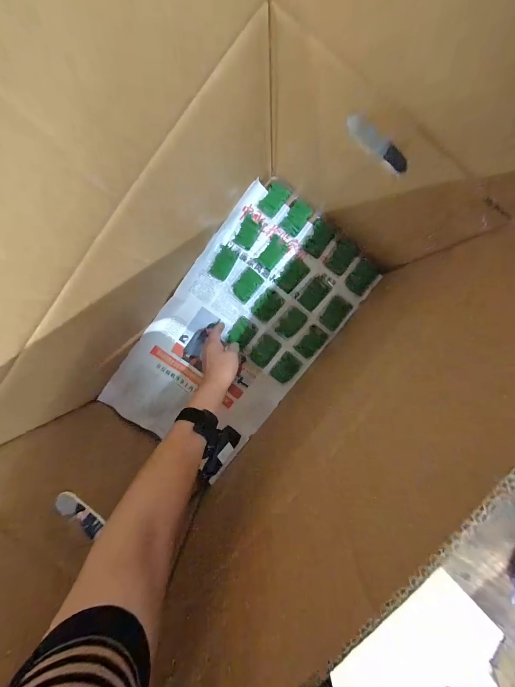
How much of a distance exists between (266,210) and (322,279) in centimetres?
17.3

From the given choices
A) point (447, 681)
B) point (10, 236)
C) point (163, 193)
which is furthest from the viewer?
point (447, 681)

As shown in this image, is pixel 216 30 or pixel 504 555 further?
pixel 504 555

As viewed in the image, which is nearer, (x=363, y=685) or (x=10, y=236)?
(x=10, y=236)

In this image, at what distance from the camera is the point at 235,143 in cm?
36.8

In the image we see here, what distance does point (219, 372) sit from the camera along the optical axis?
44.5cm

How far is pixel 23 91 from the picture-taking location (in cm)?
15.2

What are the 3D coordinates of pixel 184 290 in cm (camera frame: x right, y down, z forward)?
(-14.8, -10.8, 56.3)

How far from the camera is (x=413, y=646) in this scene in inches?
44.96

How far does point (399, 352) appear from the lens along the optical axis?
0.550 m

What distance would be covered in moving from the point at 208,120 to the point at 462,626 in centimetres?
182.7

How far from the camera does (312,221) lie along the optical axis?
0.539 meters

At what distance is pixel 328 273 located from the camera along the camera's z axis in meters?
0.544

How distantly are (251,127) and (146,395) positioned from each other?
0.491m

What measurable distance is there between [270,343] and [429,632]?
1.496 metres

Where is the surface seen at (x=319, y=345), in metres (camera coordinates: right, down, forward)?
(0.125, 0.005, 0.558)

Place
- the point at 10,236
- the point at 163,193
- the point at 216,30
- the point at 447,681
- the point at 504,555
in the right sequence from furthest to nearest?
the point at 447,681, the point at 504,555, the point at 163,193, the point at 216,30, the point at 10,236

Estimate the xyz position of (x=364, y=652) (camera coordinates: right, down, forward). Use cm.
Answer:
(44.9, 129.1, 115.9)

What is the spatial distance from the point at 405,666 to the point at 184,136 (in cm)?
184.9

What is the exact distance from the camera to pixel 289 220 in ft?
1.780

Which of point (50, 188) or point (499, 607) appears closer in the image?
point (50, 188)

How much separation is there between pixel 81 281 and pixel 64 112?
6.22 inches

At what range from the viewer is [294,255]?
54.7cm
